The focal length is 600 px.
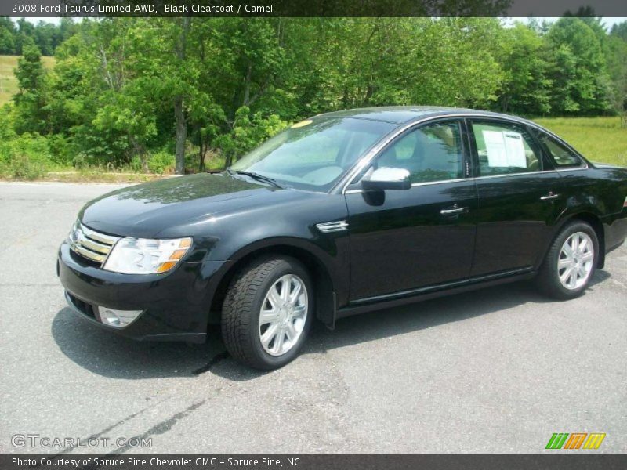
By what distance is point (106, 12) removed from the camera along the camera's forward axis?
79.3 feet

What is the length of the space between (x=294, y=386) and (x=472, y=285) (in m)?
1.93

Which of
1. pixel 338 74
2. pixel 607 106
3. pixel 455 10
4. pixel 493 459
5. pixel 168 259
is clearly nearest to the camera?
pixel 493 459

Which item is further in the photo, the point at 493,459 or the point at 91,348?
the point at 91,348

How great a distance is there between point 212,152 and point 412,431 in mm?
28849

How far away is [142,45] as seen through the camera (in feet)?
76.6

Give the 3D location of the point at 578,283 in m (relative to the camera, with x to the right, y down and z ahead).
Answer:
(2.49, 0.45, 5.60)

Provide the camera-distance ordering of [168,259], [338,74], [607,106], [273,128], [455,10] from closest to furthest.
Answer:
1. [168,259]
2. [273,128]
3. [338,74]
4. [455,10]
5. [607,106]

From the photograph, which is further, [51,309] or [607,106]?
[607,106]

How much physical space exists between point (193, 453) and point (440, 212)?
2.57 meters

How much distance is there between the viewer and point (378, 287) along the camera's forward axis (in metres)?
4.36

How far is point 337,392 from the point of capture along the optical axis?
3645mm

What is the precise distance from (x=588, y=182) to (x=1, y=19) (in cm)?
7753

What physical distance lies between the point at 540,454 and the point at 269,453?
4.59ft

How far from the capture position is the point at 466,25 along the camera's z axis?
3841 cm

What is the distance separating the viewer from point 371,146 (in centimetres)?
445

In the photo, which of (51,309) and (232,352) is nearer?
(232,352)

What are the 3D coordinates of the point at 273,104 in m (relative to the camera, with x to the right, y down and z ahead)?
(-1.80, -5.94, 27.14)

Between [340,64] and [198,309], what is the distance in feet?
94.6

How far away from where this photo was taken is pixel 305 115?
30.2 metres

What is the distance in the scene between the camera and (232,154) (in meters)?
25.2

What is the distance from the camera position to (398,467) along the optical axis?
9.57ft

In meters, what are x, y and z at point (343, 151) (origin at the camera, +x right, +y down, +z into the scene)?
(0.23, -0.64, 4.56)
